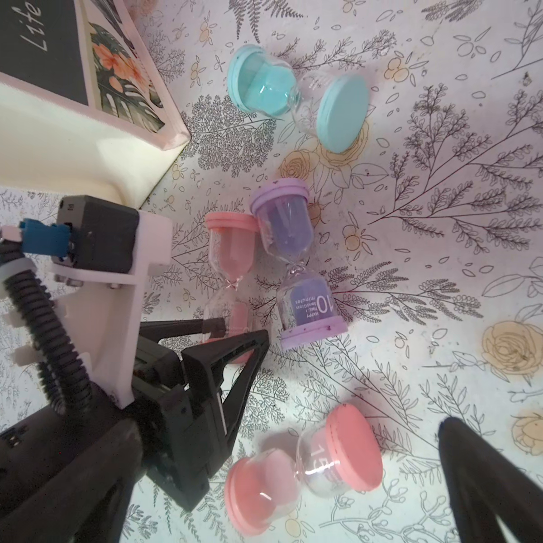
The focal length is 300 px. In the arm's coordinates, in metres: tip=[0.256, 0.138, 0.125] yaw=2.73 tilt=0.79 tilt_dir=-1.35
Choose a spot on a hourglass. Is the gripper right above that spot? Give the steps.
Hourglass: at (312, 321)
Spot straight below the gripper: (383, 375)
Offset right in the picture ≈ -0.031 m
Offset up in the picture ≈ 0.032 m
Picture right, in the arm's axes = (cos(yaw), sin(yaw)) = (cos(2.73), sin(2.73)) = (-0.916, 0.400)
Picture up, in the arm's axes = (-sin(yaw), cos(yaw)) = (-0.400, -0.916)
Move = offset right × picture right + offset up × picture up = -0.031 × (-0.916, 0.400) + 0.032 × (-0.400, -0.916) = (0.016, -0.042) m
Goal = tip + move = (0.256, 0.138) + (0.016, -0.042) = (0.272, 0.096) m
Length of the move = √(0.016² + (-0.042)²) = 0.045 m
Lined up (within 0.02 m)? 0.045 ≥ 0.02, so no
